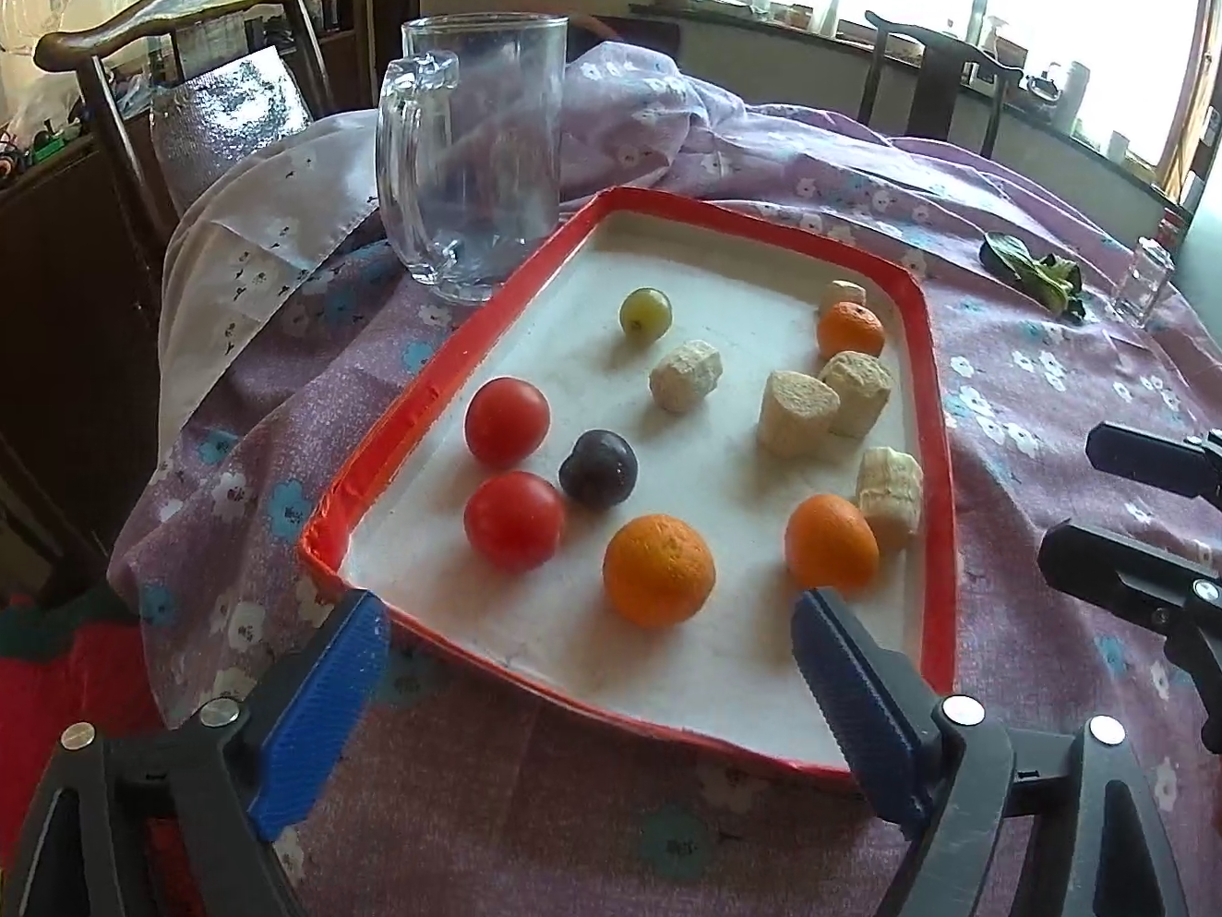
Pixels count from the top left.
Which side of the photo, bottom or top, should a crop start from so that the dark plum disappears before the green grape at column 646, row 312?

Bottom

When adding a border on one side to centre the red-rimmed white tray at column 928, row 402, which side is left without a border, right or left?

Left

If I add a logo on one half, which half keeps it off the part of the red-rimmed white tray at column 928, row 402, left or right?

Left

